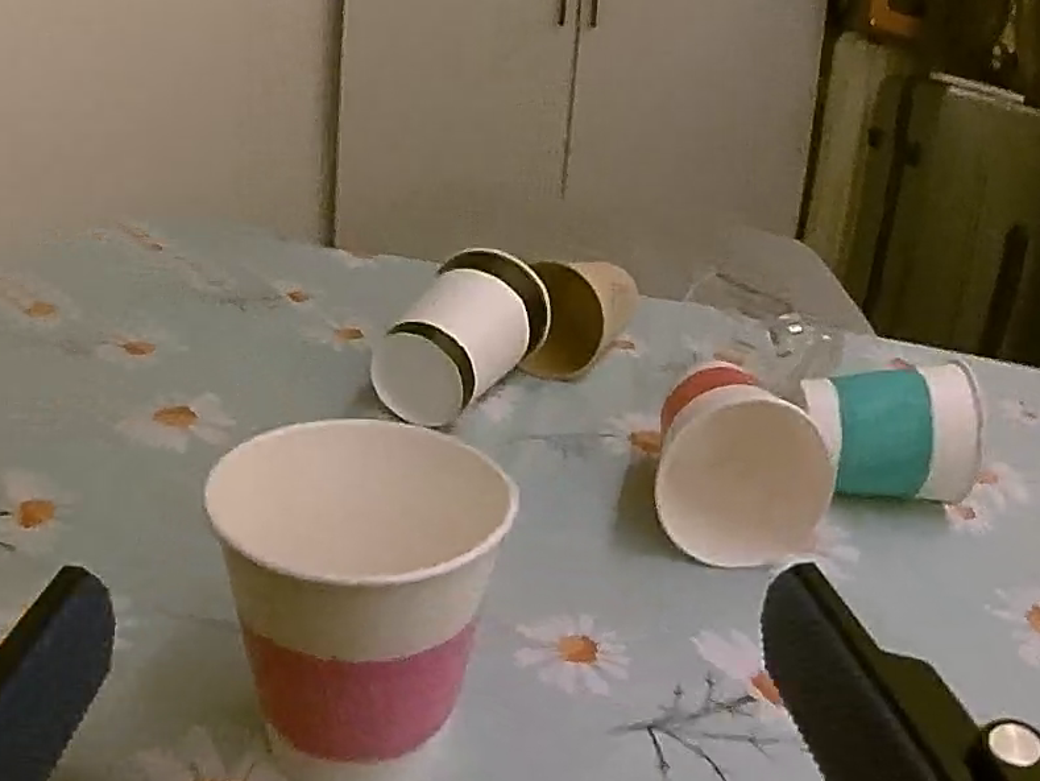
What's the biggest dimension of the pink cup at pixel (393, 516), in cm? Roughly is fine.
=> 9 cm.
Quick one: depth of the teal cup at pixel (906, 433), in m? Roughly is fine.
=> 0.33 m.
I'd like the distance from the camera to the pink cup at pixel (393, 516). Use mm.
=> 212 mm.
